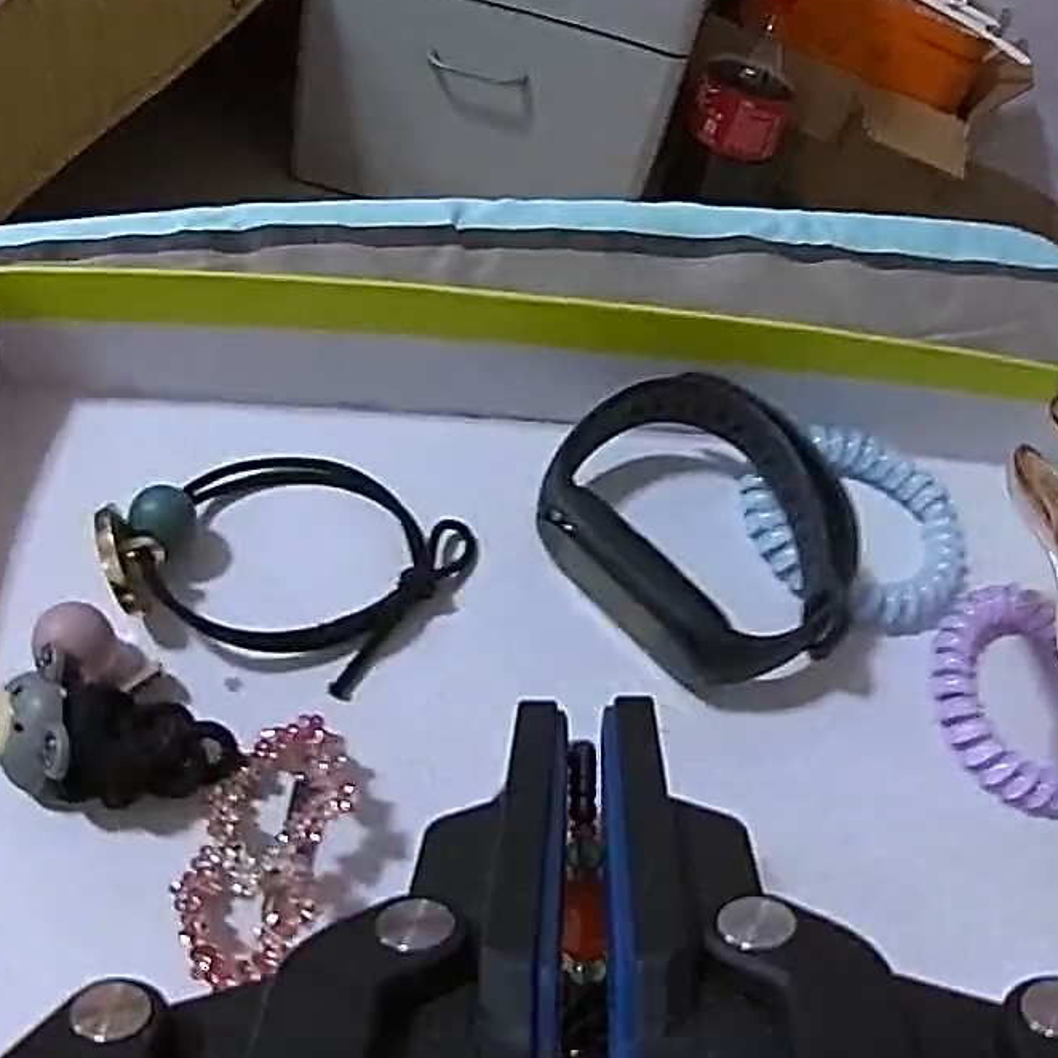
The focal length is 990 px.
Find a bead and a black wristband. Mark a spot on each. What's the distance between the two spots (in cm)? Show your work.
Bead: at (162, 510), depth ~ 16.6 cm
Black wristband: at (633, 584), depth ~ 17.6 cm
Difference in the image plane ~ 8.6 cm
Depth difference = 17.6 - 16.6 = 1.0 cm
Total distance = sqrt(difference in the image plane**2 + depth difference**2) = sqrt(8.6**2 + 1.0**2) = 8.7 cm
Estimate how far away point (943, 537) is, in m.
0.218
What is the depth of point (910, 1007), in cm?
7.1
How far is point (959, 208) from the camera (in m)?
1.349
